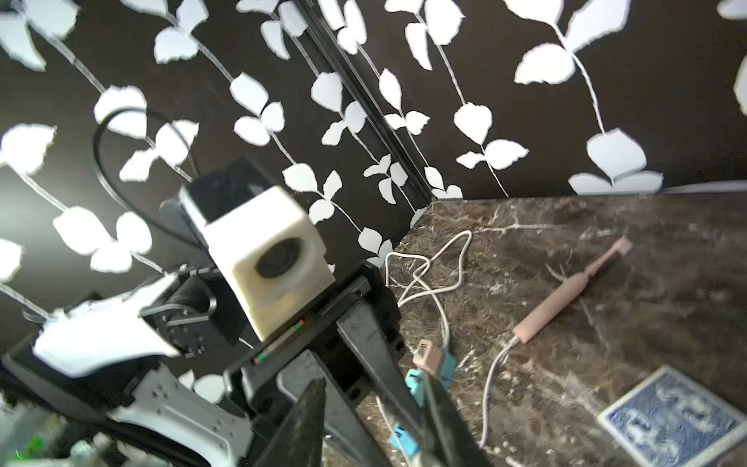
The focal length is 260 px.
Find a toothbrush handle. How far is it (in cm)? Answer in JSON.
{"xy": [566, 292], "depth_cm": 40.1}
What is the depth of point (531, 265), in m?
0.495
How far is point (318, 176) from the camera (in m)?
0.783
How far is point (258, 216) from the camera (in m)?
0.088
